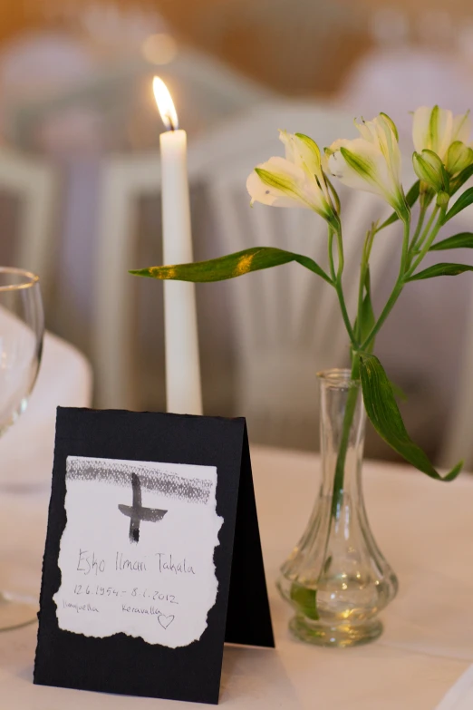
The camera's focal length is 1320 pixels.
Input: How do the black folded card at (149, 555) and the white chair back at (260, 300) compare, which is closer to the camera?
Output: the black folded card
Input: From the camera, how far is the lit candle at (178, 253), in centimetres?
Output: 73.5 cm
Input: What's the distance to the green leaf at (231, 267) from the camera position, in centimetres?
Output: 70.5 cm
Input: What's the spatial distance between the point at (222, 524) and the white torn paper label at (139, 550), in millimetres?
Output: 47 mm
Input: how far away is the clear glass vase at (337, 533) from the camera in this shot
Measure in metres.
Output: 0.748 m
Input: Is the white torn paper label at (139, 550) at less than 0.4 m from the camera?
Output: no
